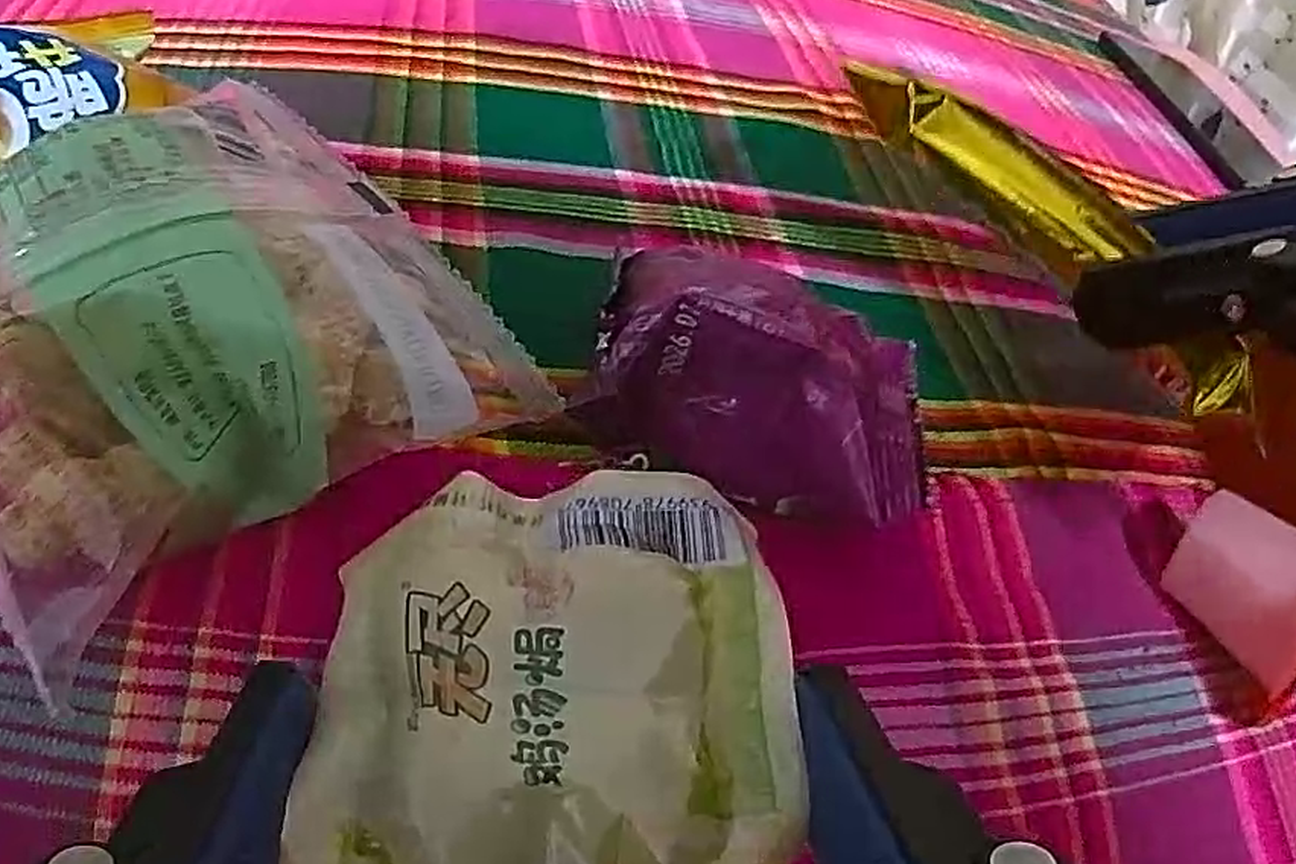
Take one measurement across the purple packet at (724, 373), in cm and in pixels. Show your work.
Physical span: about 6.0 cm
Edges: (599, 318), (919, 459)
Span in pixels = sqrt((919 - 599)^2 + (459 - 318)^2) = 350 px
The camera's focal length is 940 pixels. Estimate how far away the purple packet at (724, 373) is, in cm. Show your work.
Distance = focal length * physical span / span in pixels = 940 * 6.0 / 350 = 16.1 cm
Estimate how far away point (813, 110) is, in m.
0.281
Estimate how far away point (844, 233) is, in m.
0.237
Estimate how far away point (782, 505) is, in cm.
15.7
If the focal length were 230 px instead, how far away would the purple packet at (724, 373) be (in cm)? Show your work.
Distance = focal length * physical span / span in pixels = 230 * 6.0 / 350 = 3.9 cm
